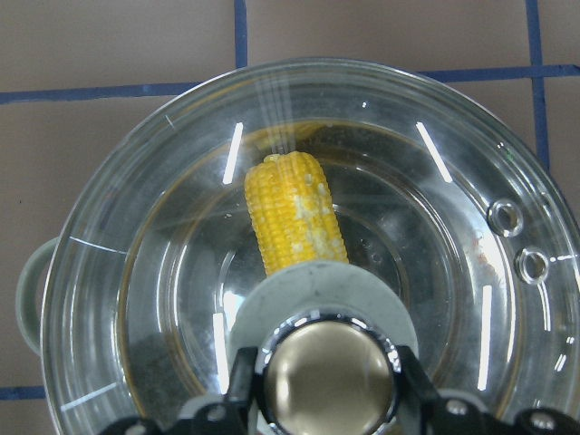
Counting only the direction the gripper points, the lid at pixel (449, 212) is ahead of the jaw tips by 8.6 cm.
Ignoring sideways offset, the corn at pixel (294, 224) is ahead of the fingertips along the gripper's axis by 8.4 cm.
The TCP must translate sideways to align with the corn at pixel (294, 224), by 1.1 cm left.
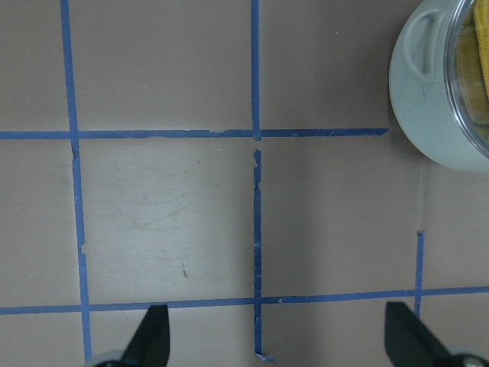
Counting only the direction the gripper points, the lid is ahead of the jaw tips by 29.1 cm.
The TCP must translate sideways to align with the lid, by 25.9 cm right.
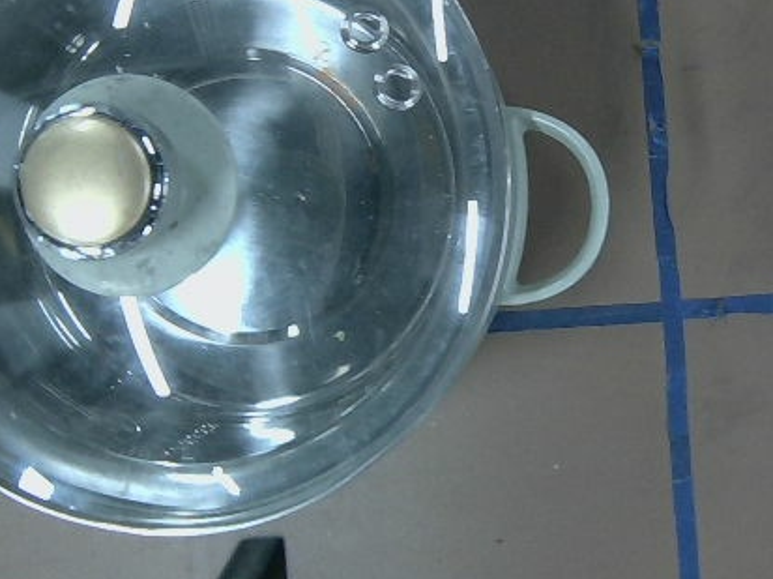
Counting only the direction the gripper points, the lid is ahead of the jaw tips by 11.5 cm.
The TCP must translate sideways to align with the lid, by 10.2 cm left.
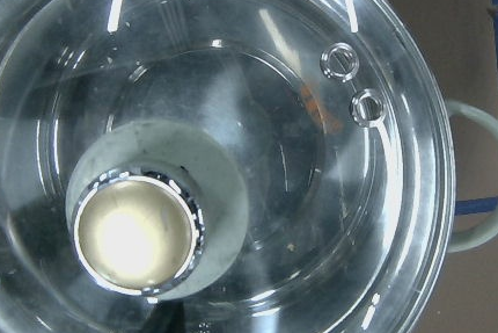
Counting only the direction the gripper points, the lid at pixel (187, 109) is ahead of the jaw tips by 16.0 cm.
The TCP must translate sideways to align with the lid at pixel (187, 109), by 8.1 cm left.
